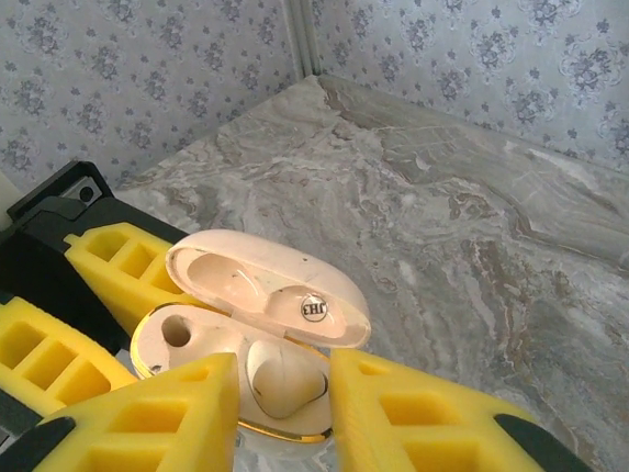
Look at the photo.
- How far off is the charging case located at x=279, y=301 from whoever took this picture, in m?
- Around 0.104 m.
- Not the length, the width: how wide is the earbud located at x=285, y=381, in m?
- Around 0.014 m.
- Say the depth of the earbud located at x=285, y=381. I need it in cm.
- Around 9.5 cm.
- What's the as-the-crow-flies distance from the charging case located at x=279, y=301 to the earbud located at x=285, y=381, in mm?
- Around 18 mm.
